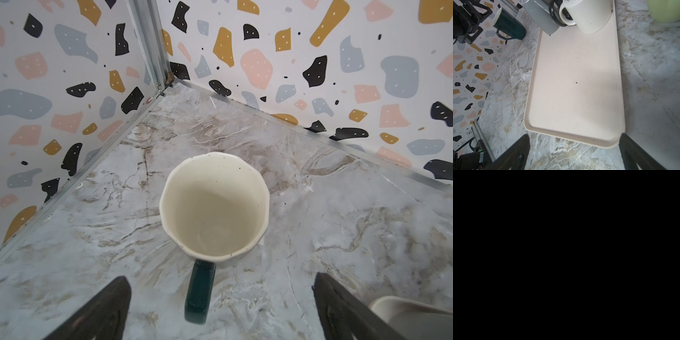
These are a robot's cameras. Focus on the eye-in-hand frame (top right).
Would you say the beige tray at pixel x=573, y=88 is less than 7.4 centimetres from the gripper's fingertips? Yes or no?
no
